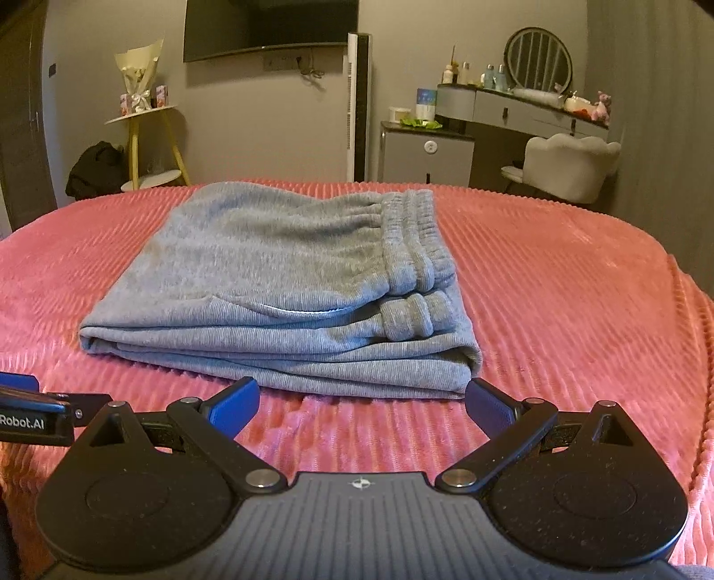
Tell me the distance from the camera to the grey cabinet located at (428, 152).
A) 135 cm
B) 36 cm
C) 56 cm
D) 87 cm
A

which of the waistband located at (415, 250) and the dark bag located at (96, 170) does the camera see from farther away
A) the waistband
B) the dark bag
B

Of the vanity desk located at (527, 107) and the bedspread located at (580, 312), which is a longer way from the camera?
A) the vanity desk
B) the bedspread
A

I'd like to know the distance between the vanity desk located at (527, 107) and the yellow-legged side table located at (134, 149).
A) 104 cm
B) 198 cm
B

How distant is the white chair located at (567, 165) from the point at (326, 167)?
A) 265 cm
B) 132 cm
B

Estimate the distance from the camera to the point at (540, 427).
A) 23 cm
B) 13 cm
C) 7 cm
C

